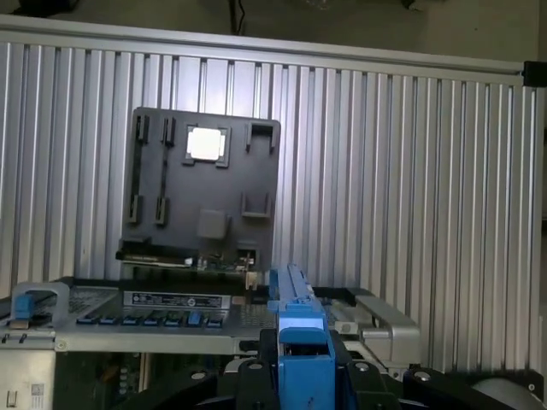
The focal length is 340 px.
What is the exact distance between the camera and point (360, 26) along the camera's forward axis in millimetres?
1363

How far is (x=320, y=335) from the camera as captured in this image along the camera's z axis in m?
0.115

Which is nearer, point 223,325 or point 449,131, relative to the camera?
point 223,325

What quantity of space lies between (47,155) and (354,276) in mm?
463

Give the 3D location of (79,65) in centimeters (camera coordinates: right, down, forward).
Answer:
(-26.8, -19.9, 46.2)

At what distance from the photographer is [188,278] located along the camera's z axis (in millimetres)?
465

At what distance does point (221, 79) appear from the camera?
0.481 m

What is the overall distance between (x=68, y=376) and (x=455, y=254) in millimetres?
520

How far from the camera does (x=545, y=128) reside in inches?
21.21

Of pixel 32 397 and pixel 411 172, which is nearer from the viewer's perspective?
pixel 32 397

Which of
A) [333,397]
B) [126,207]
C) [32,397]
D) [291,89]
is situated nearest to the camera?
[333,397]

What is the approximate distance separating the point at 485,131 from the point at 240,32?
1.089 metres

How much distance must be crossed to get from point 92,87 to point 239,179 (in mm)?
241

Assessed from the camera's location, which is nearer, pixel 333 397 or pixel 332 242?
pixel 333 397

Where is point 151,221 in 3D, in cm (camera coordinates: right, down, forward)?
(-16.4, 1.7, 45.6)

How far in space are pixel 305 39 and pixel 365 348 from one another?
1.300 metres

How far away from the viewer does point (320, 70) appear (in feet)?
1.628

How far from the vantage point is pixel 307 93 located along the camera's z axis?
49.2 centimetres

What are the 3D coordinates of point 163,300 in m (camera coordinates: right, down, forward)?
(-0.147, 0.123, 0.451)

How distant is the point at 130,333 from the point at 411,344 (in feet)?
0.873

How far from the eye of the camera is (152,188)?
459 millimetres

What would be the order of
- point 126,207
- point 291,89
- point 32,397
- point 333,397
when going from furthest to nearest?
point 291,89
point 126,207
point 32,397
point 333,397

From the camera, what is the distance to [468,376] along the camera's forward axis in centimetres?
50.9
